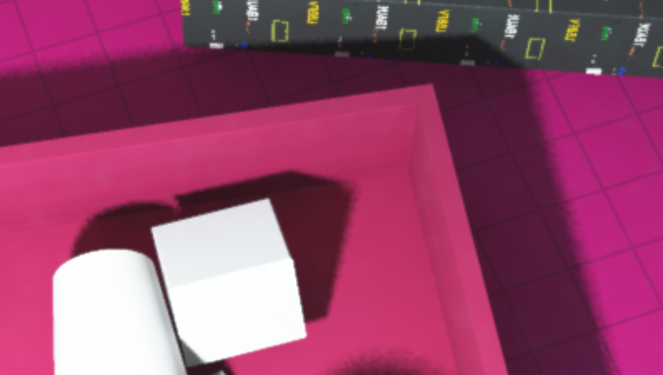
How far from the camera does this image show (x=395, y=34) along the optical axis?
113.2cm

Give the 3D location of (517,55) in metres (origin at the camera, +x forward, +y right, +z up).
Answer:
(1.144, 0.106, 0.075)

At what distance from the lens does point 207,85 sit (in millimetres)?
1143

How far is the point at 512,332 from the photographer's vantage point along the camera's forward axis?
42.22 inches

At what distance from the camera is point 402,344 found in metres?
1.063

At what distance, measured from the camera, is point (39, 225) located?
1088 millimetres

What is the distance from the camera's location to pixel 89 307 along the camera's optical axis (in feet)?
3.261

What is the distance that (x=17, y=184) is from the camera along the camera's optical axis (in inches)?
41.15

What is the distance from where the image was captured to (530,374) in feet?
3.480
